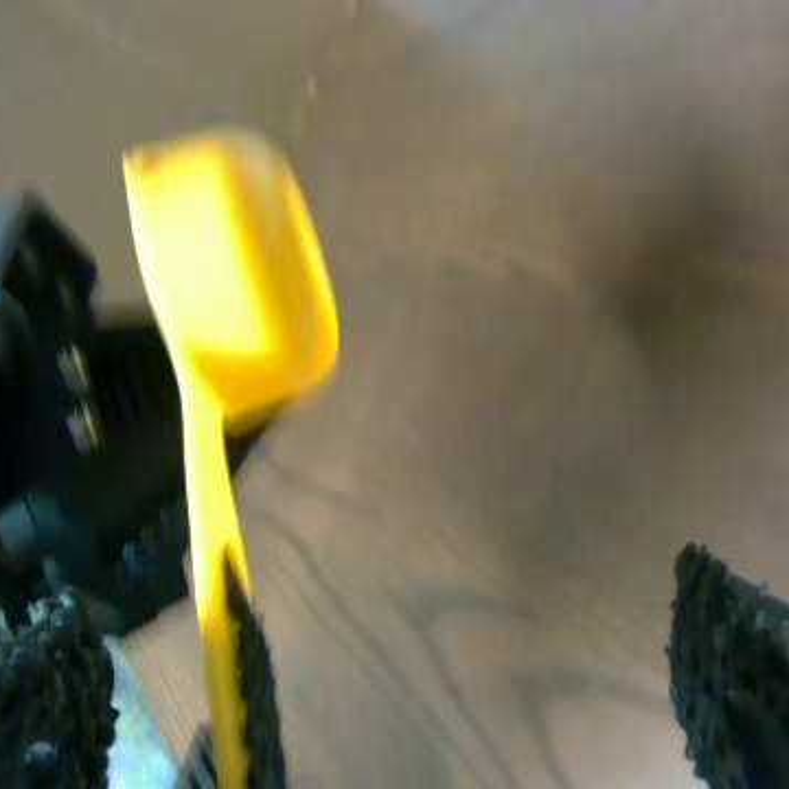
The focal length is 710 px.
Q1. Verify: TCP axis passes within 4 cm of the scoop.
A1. No.

